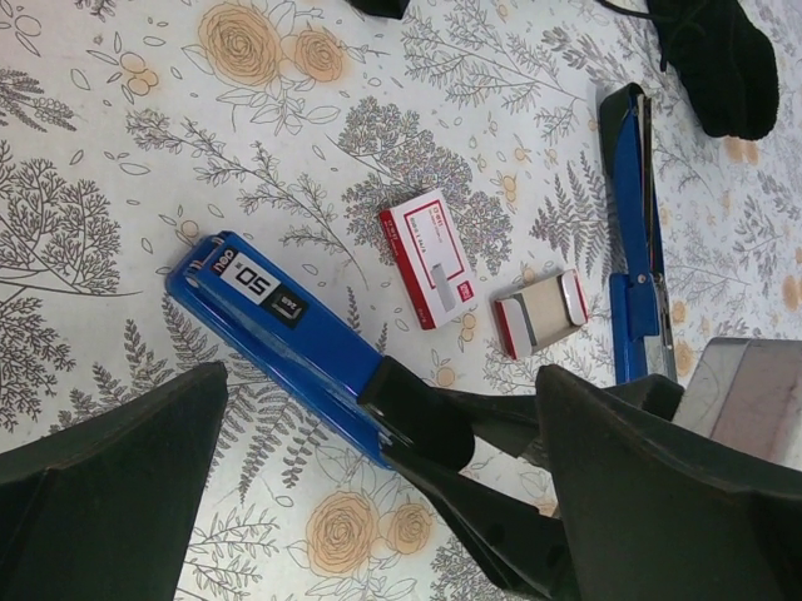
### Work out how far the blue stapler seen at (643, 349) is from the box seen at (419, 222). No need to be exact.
8 inches

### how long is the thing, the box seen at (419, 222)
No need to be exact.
3 inches

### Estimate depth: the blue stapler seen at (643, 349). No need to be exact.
15 inches

